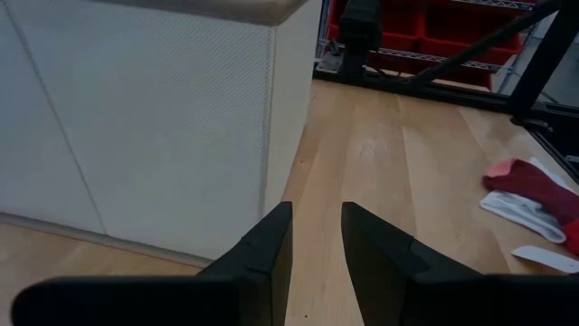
Which edge of the image, left or right, is the gripper closer to than the tag seen at <531, 253> is?
left

To tow the tag seen at <531, 253> toward the nearer side edge of the picture, do you pull it right?
yes

